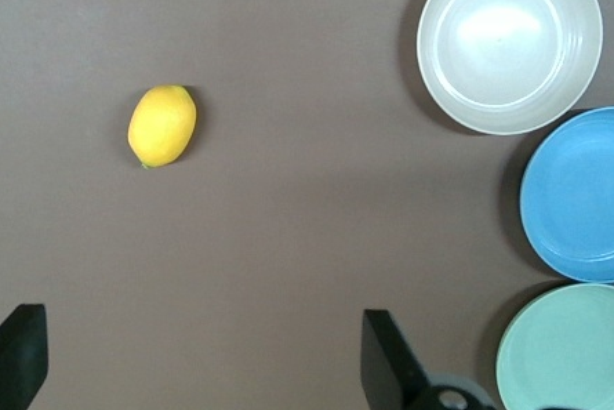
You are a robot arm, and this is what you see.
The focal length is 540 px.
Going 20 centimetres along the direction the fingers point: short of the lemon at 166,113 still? Yes
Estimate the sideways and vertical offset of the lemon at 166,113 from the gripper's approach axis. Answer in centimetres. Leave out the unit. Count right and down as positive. [-6.1, -4.9]
